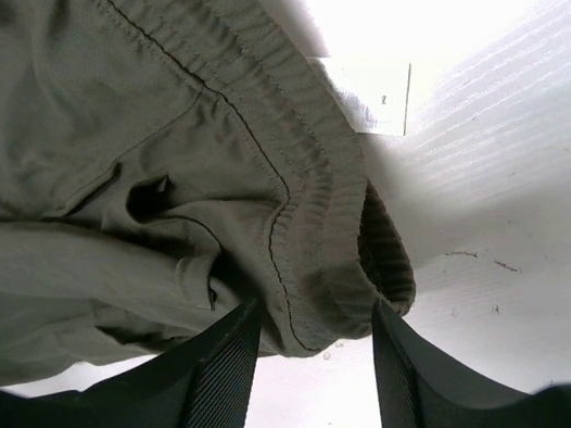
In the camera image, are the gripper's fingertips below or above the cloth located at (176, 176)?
The gripper's fingertips appear below the cloth located at (176, 176) in the camera image.
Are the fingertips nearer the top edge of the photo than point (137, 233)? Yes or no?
No.
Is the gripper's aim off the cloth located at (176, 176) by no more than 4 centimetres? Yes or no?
No.
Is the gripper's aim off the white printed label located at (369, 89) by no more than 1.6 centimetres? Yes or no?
No.
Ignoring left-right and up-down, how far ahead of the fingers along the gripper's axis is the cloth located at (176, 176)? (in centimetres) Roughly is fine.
About 10 centimetres, forward only.
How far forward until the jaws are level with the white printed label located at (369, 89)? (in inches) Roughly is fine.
4 inches along the approach axis.
